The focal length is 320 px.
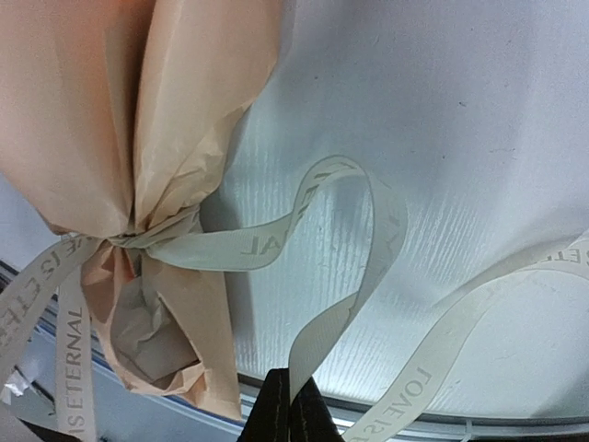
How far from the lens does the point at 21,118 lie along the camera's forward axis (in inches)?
2.65

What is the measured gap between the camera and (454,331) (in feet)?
0.527

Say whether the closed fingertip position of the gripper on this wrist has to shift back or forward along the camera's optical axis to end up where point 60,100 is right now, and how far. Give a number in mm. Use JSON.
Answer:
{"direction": "back", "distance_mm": 23}

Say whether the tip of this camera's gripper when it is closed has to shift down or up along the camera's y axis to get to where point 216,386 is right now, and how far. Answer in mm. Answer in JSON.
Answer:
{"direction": "down", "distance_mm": 35}

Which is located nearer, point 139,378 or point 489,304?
point 139,378

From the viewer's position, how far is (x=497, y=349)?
6.47 inches

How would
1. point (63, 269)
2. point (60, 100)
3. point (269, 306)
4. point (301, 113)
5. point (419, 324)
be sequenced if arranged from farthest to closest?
point (269, 306), point (419, 324), point (301, 113), point (63, 269), point (60, 100)

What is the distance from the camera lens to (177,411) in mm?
291

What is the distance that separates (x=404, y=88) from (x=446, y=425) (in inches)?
10.06

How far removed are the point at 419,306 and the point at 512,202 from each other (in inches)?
3.03

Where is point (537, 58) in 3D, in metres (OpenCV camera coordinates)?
(0.108, -0.070, 0.094)

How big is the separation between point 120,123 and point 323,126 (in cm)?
8.5

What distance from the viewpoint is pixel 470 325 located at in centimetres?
15.9

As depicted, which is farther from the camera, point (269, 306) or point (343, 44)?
point (269, 306)

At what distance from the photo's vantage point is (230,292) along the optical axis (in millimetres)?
197

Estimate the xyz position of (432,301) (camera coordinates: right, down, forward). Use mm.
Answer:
(81, 45, 161)

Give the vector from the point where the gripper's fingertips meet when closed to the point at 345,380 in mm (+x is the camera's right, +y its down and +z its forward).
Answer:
(40, 65, 117)

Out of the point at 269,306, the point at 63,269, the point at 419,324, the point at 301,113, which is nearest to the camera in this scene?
the point at 63,269

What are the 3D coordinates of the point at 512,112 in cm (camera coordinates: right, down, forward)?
(9.8, -4.7, 10.9)

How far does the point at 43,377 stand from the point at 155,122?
0.690 metres

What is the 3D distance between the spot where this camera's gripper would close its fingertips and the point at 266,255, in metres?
0.064

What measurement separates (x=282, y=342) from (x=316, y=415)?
5.49 inches

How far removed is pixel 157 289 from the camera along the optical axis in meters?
0.128

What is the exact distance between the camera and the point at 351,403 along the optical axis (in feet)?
0.733

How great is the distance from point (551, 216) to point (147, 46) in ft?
0.611

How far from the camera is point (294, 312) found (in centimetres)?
19.1

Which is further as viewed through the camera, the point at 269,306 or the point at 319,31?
the point at 269,306
